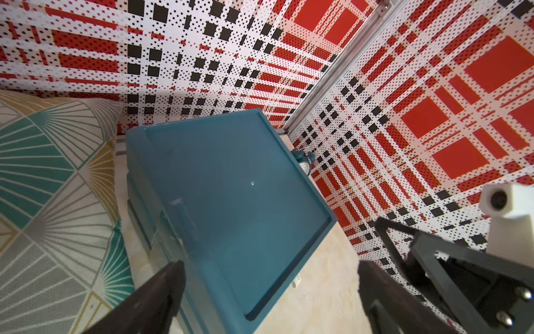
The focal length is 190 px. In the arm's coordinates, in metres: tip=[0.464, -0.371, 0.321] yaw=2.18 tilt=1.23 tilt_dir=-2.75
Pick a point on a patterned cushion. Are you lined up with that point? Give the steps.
Patterned cushion: pixel (65, 276)
Where the gripper would land if lowered vertically: (216, 294)
Offset right in the picture: about -0.115 m
Offset up in the picture: about 0.015 m
Picture right, in the arm's axes = (cos(yaw), sin(yaw)) = (cos(2.18), sin(2.18)) = (-0.572, 0.820)
Picture up, in the arm's axes = (-sin(yaw), cos(yaw)) = (-0.820, -0.572)
Move = offset right * picture right + offset up * picture up = -0.115 * (-0.572, 0.820) + 0.015 * (-0.820, -0.572) = (0.053, -0.103) m
Goal = tip + move = (0.464, -0.371) + (0.053, -0.103) = (0.517, -0.474) m
Distance to move = sqrt(0.053^2 + (-0.103)^2) = 0.116 m
Lined up (within 0.02 m)? 0.116 >= 0.02, so no
